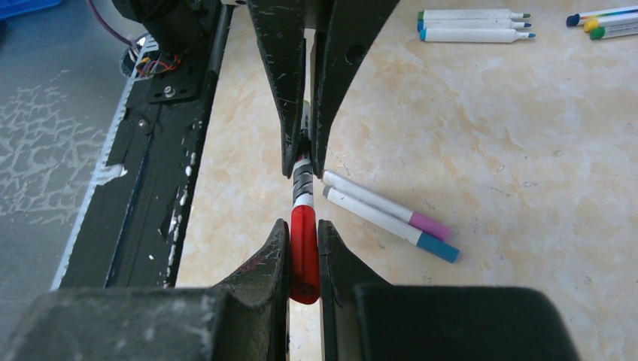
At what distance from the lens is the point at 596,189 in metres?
0.250

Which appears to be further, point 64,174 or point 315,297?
point 64,174

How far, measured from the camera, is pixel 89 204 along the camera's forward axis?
1.155 ft

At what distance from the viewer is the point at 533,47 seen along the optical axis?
322mm

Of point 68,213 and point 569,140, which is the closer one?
point 569,140

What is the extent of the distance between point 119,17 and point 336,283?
0.608m

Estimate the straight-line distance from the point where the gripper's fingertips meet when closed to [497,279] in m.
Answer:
0.172

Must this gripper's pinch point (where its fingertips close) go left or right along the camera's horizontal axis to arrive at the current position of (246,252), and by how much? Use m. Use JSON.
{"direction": "left", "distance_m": 0.062}

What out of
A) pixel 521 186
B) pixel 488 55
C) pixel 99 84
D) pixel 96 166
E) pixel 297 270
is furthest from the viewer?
pixel 99 84

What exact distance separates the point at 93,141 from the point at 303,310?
335 millimetres

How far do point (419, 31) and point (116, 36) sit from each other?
0.415 meters

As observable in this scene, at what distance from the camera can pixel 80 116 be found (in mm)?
424

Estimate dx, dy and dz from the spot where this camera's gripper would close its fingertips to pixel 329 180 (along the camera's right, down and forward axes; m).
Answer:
(0.013, -0.022, 0.148)

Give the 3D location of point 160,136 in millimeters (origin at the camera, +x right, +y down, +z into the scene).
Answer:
(-185, -54, 378)

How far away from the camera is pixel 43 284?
318 mm

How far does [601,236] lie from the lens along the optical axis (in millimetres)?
236

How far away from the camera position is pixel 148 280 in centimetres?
30.0

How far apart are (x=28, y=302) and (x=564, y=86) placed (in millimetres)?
547

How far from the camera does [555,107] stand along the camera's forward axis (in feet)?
0.945

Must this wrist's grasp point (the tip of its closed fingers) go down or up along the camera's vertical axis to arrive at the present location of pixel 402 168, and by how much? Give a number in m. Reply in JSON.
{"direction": "up", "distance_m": 0.033}

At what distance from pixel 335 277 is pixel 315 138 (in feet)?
0.287

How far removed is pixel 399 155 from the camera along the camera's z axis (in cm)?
30.2

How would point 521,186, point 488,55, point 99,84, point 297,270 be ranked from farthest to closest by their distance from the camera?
point 99,84
point 488,55
point 521,186
point 297,270

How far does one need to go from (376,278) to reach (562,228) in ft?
0.761

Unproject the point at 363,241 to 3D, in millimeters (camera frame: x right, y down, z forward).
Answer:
(37, 49, 274)

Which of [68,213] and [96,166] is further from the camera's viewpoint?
[96,166]

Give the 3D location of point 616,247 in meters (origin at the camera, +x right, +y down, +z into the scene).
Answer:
(0.213, 0.046, 0.231)
